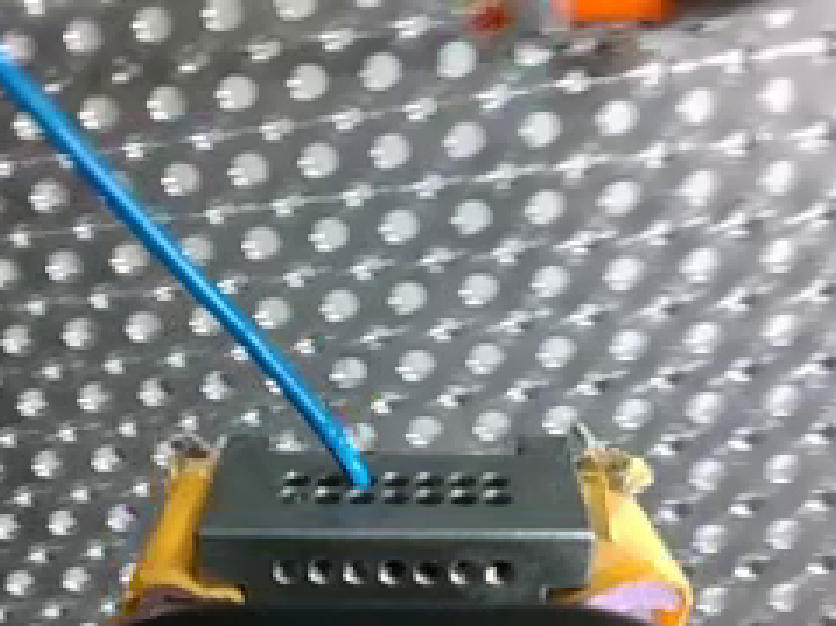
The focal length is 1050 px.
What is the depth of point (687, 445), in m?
0.33
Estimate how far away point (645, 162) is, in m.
0.30
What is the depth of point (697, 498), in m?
0.33
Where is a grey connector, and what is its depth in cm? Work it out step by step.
Position in the image: (390, 543)
Edges: (200, 523), (585, 519)
Size in pixels = √((585 - 200)² + (523 - 519)²) = 385 px
Physical size ≈ 4.1 cm
Distance = focal length × physical size / size in pixels = 1050 × 4.1 / 385 = 11.2 cm
